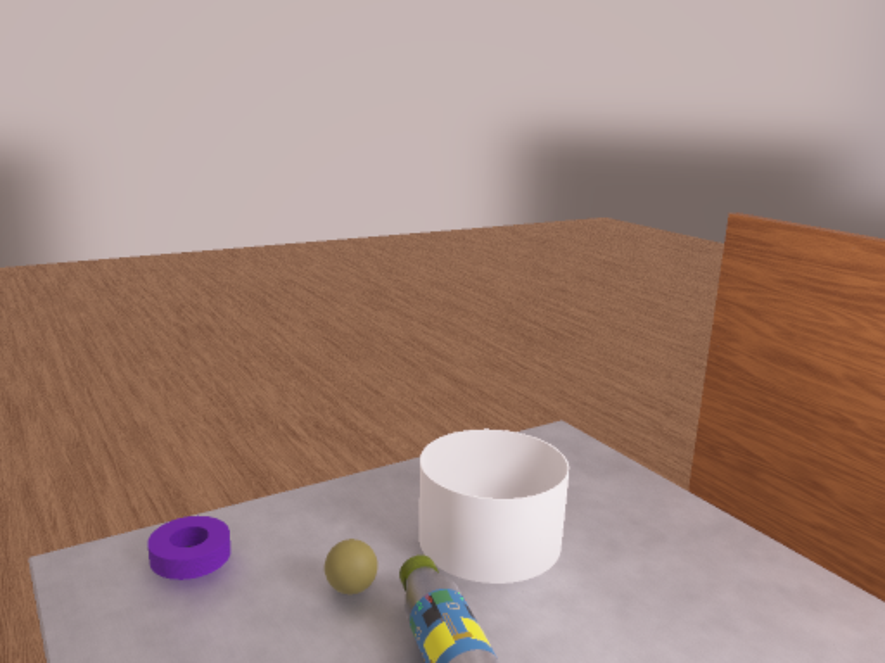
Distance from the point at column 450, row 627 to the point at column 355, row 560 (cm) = 11
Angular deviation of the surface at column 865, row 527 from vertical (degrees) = 0
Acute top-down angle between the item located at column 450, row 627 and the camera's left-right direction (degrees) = 72
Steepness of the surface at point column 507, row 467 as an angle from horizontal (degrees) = 89
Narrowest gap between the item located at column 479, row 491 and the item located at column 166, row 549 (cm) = 16
